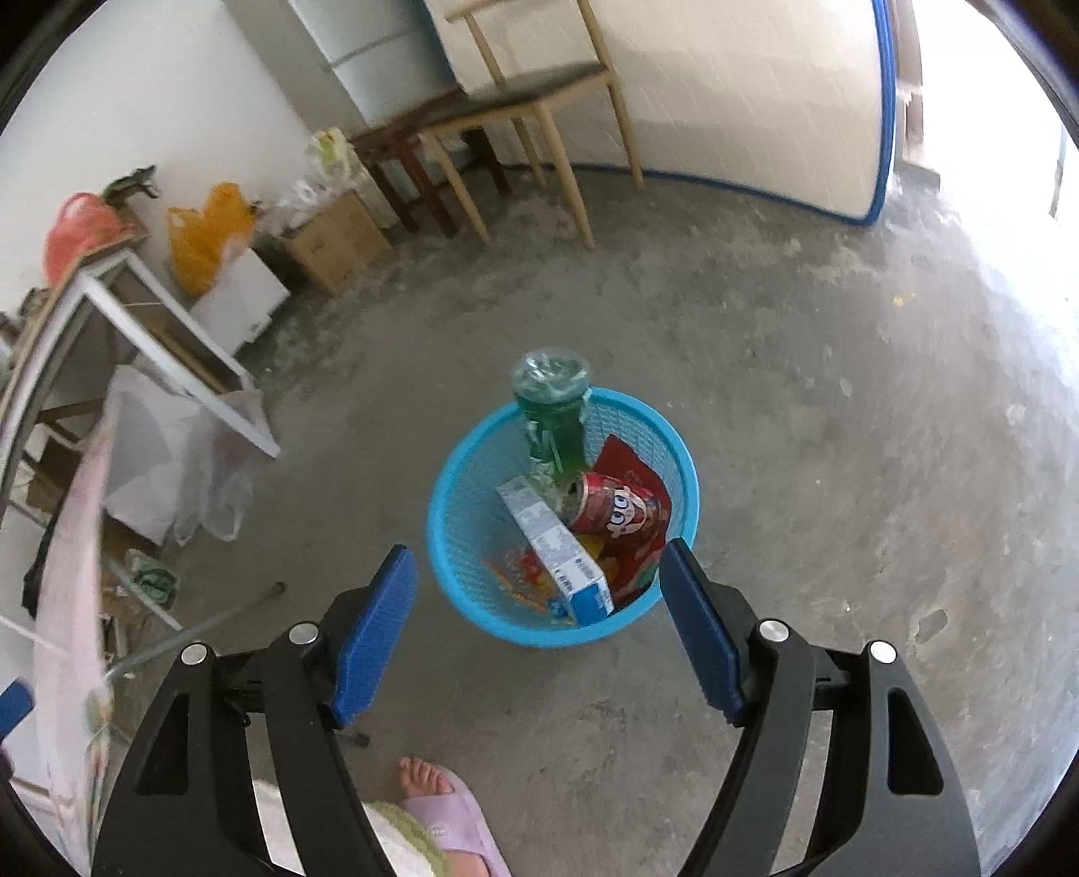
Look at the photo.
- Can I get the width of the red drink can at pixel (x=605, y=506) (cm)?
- Roughly 5.5 cm.
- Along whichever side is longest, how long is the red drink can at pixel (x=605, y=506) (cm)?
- It measures roughly 9.4 cm.
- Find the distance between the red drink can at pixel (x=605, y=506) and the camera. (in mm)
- Somewhere near 373 mm.
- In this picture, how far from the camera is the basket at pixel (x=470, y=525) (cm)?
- Depth: 43.7 cm.
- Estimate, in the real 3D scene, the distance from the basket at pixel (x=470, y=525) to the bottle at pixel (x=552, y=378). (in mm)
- 189 mm
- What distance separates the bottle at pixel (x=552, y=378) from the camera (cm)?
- It's roughly 34.5 cm from the lens.
